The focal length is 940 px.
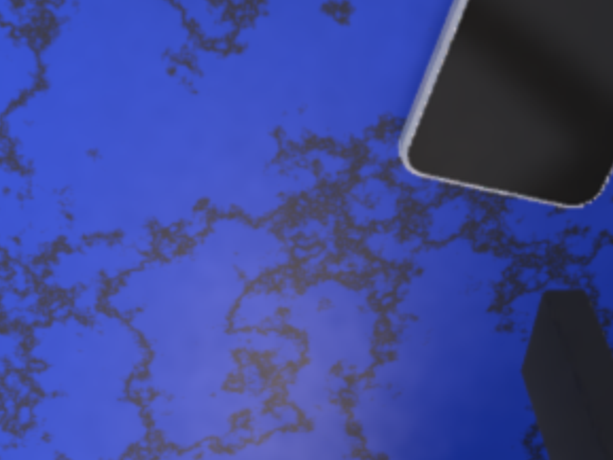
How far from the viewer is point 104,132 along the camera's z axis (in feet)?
1.068

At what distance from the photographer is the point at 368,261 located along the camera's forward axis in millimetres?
369

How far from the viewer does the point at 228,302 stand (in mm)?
372

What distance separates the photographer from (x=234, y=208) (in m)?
0.349

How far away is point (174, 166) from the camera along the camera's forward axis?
336mm
